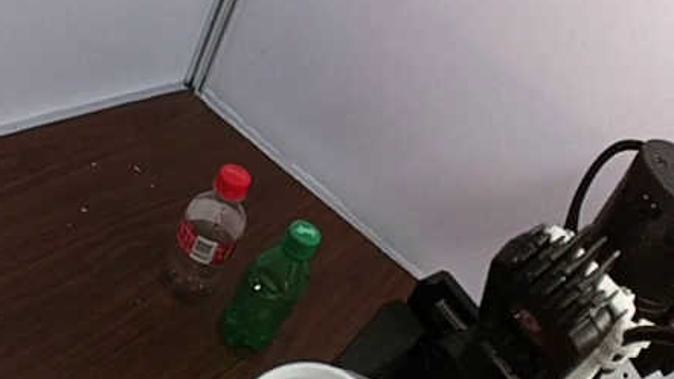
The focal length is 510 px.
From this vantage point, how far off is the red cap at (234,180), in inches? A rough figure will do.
approx. 18 in
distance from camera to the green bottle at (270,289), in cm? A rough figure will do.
approx. 45 cm
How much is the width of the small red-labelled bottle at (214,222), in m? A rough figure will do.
approx. 0.06 m
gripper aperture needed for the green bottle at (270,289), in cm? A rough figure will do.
approx. 6 cm
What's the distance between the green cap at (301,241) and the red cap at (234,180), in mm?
approx. 83 mm
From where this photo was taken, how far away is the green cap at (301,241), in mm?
approx. 430 mm
